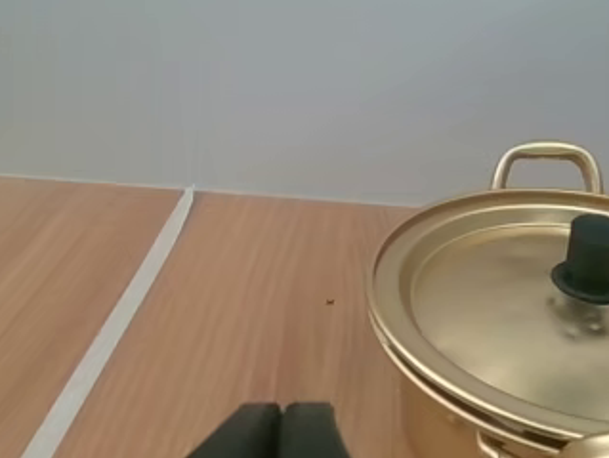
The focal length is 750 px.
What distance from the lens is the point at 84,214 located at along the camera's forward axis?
0.486 meters

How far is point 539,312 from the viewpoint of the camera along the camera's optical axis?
260mm

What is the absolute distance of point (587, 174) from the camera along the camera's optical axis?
355mm

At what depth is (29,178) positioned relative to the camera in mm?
532

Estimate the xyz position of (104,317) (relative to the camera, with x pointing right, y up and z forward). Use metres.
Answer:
(-0.101, -0.046, 0.387)

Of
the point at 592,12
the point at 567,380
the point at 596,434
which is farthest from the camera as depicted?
the point at 592,12

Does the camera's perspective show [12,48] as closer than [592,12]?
No

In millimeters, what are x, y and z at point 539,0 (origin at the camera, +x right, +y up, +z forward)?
(134, 130, 419)

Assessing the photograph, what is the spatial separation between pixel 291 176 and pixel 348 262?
0.294 feet

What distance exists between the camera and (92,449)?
12.03 inches

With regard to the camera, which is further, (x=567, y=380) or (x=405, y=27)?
(x=405, y=27)

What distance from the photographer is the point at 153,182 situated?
0.518 meters

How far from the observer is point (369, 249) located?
17.73 inches

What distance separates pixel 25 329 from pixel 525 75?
1.023 feet

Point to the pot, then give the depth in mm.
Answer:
(590,371), 235 mm

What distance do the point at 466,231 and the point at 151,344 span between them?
0.531ft

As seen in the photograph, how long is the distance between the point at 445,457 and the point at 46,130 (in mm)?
367

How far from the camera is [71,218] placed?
484mm
